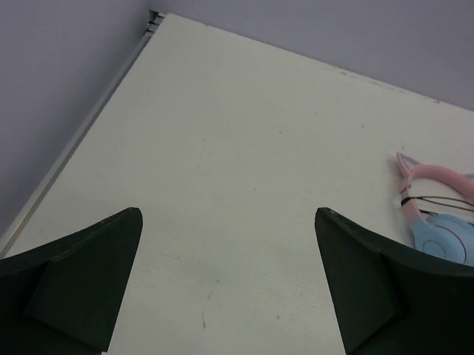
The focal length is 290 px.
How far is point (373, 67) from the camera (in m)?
0.639
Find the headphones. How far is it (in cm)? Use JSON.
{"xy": [443, 236], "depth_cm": 39.9}
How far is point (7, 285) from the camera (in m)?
0.064
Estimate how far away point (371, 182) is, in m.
0.490
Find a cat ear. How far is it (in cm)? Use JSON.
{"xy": [407, 163], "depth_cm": 51.8}
